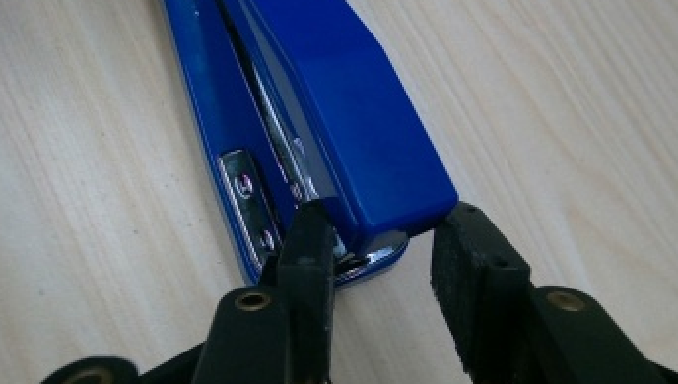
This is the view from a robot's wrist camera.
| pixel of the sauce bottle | no sauce bottle in this image |
